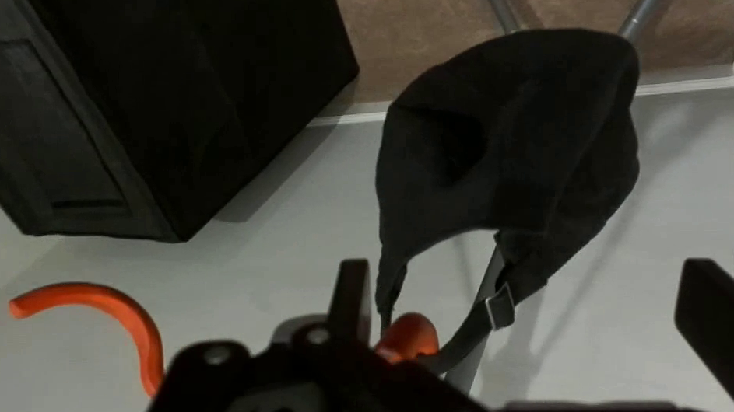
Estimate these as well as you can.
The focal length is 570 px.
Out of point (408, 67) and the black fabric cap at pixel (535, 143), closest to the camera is the black fabric cap at pixel (535, 143).
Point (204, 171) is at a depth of 1.11 m.
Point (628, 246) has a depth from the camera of 0.81 m.
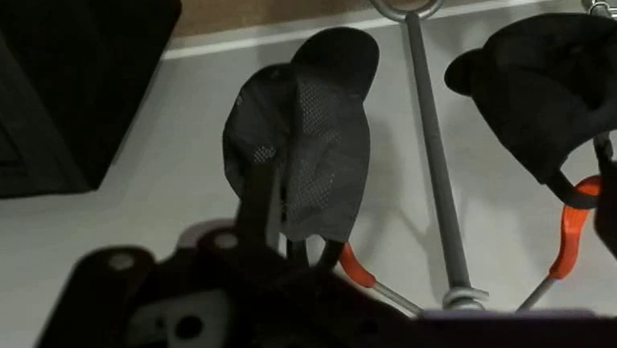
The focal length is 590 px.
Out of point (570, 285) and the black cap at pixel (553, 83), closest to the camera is the black cap at pixel (553, 83).
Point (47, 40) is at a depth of 1.02 m.
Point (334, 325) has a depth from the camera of 0.09 m.
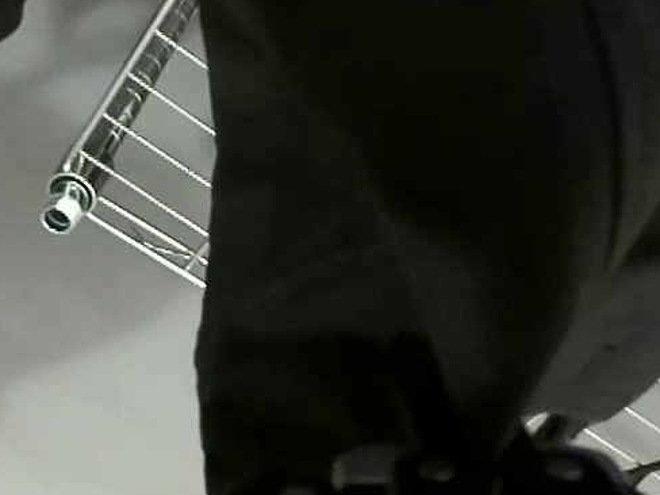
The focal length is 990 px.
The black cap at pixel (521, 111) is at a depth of 0.15 m.
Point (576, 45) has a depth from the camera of 0.15 m.
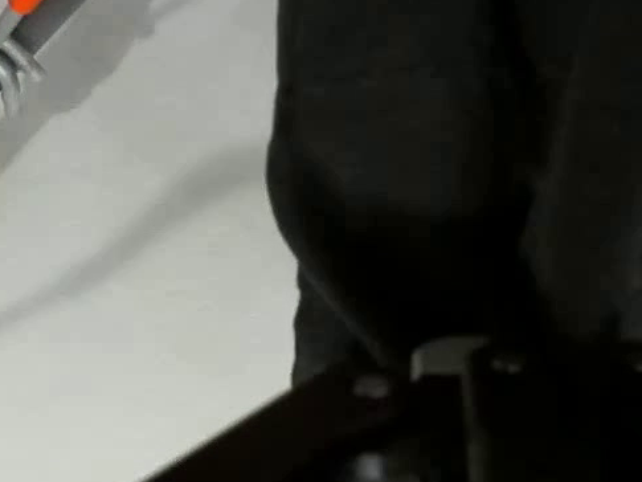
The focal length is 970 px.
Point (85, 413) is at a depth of 0.74 m.
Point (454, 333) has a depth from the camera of 0.16 m.
